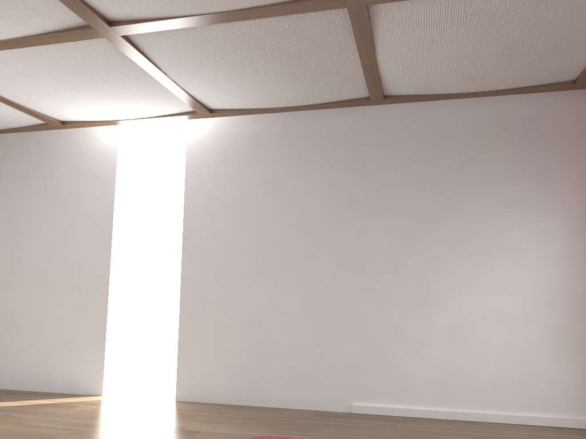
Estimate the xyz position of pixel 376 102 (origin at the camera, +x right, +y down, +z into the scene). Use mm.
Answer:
(637, -894, 3859)

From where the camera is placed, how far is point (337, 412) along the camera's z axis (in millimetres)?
3924

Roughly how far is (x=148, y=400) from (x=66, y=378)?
2.88 ft

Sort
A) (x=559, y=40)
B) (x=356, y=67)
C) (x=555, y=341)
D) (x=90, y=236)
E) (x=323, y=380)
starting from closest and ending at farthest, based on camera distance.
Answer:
1. (x=559, y=40)
2. (x=356, y=67)
3. (x=555, y=341)
4. (x=323, y=380)
5. (x=90, y=236)

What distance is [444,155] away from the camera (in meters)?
4.04

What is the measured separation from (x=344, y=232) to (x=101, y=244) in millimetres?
2252

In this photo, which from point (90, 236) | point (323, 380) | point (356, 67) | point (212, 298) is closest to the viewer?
point (356, 67)

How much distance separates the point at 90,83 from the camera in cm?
348

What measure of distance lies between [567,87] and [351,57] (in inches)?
63.6

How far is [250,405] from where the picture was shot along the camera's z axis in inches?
163

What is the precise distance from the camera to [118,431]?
334 cm

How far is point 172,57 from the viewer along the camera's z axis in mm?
3154

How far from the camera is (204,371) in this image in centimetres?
427

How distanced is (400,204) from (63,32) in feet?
8.68

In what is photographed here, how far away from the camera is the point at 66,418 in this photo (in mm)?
3660

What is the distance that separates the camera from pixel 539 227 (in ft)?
12.5

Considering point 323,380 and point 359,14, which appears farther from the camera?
point 323,380

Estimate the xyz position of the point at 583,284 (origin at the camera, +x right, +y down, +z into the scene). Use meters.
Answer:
(2.11, 0.47, 3.67)

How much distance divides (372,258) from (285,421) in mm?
1396

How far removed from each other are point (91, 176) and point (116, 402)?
2.06m

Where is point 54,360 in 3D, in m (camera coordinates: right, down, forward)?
(-2.17, 1.28, 4.62)

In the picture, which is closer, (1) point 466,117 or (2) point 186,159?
(1) point 466,117

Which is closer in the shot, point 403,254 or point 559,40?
point 559,40
